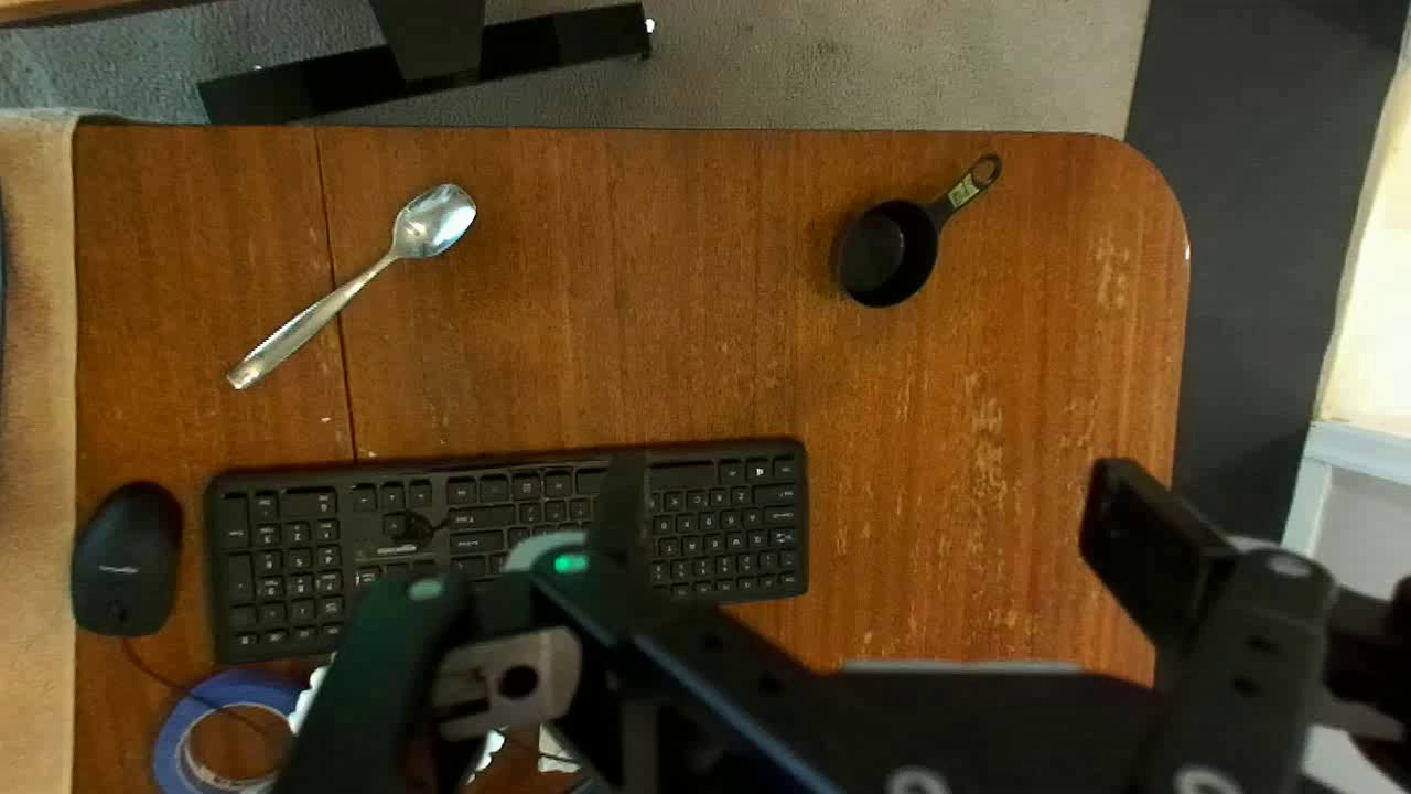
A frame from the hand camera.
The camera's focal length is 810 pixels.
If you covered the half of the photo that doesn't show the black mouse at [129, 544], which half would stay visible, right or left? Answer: left
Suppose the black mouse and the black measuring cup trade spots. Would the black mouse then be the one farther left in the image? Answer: no
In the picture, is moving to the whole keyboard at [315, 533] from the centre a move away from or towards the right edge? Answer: away from
